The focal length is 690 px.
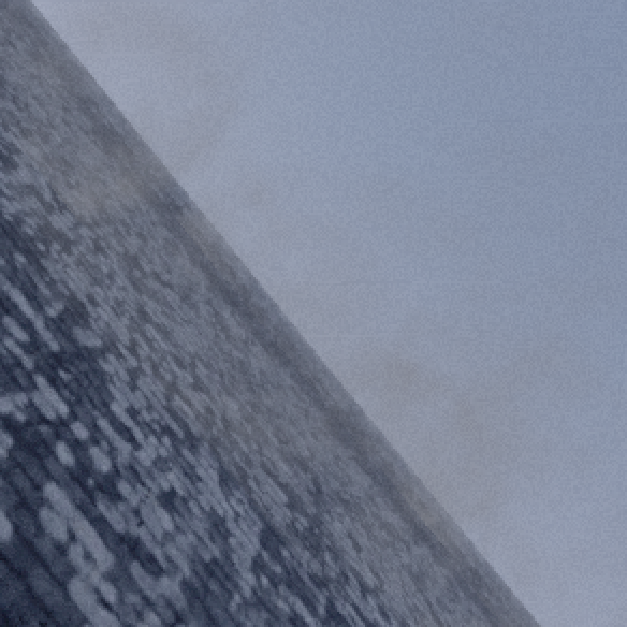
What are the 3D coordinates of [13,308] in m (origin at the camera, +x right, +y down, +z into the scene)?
(-3.22, -0.11, 7.48)

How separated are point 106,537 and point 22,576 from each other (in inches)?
40.1

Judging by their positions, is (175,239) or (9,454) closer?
(9,454)

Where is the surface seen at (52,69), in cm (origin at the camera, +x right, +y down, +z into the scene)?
(-478, -449, 1213)

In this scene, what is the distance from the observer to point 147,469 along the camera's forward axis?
7.78 metres

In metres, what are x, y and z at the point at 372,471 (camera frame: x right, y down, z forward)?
(1.07, 2.78, 13.02)

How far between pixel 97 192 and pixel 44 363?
419cm

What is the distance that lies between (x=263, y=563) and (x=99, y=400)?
2.74m

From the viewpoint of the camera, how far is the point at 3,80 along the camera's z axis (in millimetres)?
10325

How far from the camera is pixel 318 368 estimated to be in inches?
527

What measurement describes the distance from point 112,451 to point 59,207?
3823 millimetres

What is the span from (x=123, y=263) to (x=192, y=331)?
1.46 meters

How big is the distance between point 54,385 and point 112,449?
0.91 metres

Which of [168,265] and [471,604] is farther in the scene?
[471,604]

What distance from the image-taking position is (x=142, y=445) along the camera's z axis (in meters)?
7.95

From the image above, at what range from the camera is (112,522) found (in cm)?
689

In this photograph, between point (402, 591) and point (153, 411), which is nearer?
point (153, 411)

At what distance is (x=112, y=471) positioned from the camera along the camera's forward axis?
24.0ft

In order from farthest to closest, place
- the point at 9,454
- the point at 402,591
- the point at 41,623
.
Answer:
1. the point at 402,591
2. the point at 9,454
3. the point at 41,623

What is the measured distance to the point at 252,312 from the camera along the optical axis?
12.8m

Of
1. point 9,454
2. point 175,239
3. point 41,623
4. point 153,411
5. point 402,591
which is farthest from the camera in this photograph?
point 175,239

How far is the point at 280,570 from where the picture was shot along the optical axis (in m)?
8.73

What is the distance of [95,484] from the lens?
699cm
